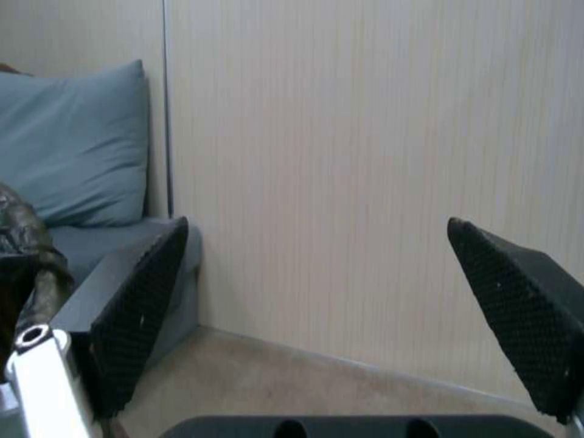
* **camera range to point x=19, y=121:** 89.3 centimeters
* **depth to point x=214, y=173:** 95.3 centimeters
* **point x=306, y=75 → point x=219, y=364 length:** 66.8 centimeters
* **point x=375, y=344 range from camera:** 84.1 centimeters
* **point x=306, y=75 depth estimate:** 80.3 centimeters
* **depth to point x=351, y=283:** 84.1 centimeters
